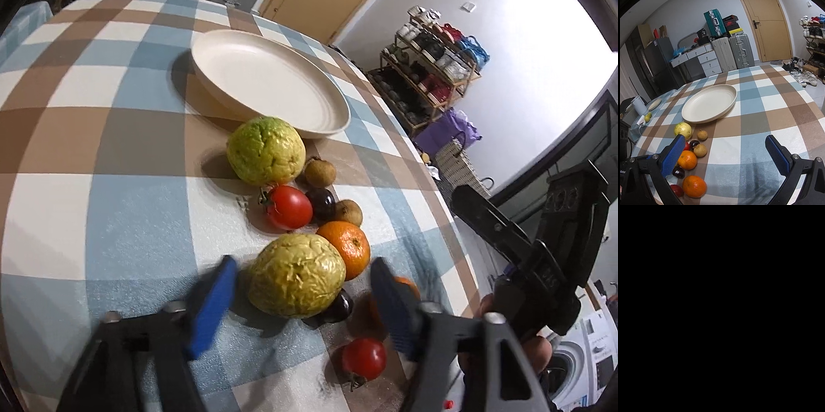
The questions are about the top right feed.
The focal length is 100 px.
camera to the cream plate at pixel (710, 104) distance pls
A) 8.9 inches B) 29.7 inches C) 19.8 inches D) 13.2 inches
D
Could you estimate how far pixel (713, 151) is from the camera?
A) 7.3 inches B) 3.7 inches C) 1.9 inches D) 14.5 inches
A
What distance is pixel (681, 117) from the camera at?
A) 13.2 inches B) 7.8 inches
A
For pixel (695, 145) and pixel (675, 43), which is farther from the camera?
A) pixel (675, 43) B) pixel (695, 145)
A
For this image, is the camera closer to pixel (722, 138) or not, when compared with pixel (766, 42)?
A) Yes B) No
A
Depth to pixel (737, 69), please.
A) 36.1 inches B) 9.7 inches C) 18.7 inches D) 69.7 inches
D
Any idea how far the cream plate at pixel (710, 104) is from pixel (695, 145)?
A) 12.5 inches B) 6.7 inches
B
